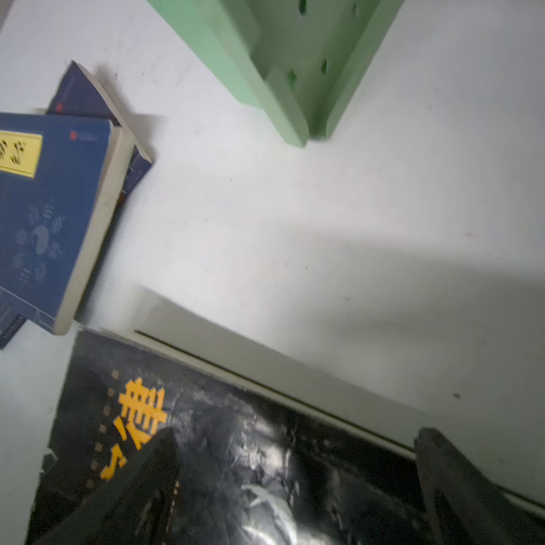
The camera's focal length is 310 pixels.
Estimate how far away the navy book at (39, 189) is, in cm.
20.5
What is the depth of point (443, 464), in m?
0.079
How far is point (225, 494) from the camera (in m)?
0.120
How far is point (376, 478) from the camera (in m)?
0.101
